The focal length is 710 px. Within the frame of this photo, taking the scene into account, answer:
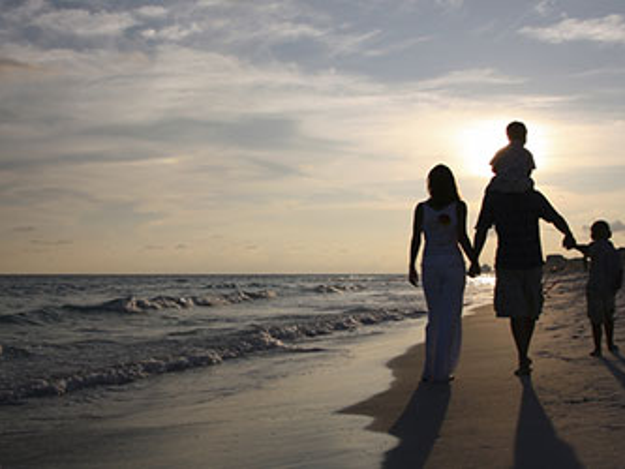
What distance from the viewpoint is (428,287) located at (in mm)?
5932

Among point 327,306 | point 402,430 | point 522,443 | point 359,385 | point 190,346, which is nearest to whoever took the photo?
point 522,443

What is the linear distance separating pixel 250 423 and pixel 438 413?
4.23 ft

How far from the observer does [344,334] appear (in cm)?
1452

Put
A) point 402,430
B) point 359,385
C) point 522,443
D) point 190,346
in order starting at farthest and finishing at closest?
point 190,346, point 359,385, point 402,430, point 522,443

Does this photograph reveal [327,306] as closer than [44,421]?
No

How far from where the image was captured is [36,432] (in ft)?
16.9

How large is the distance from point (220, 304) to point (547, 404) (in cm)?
2532

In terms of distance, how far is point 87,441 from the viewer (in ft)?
15.5

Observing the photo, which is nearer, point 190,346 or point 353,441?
point 353,441

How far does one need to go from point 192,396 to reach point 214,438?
7.55ft

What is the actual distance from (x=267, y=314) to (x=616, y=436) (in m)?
18.3

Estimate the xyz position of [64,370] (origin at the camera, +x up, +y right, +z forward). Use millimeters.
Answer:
(-1712, -3116, 8689)

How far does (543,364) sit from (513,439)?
3.39 meters

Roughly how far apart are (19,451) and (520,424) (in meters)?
3.12

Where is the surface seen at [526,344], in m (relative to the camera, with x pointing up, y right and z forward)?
(-0.92, 1.78, 6.15)

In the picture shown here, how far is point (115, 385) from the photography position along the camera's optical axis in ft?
25.4

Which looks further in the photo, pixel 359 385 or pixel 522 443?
pixel 359 385

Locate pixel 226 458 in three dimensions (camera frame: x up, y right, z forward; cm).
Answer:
(-124, -48, 391)

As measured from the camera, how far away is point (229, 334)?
1362 cm

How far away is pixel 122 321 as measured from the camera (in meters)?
17.9

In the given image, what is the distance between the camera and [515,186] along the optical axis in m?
6.14

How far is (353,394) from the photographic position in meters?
6.15
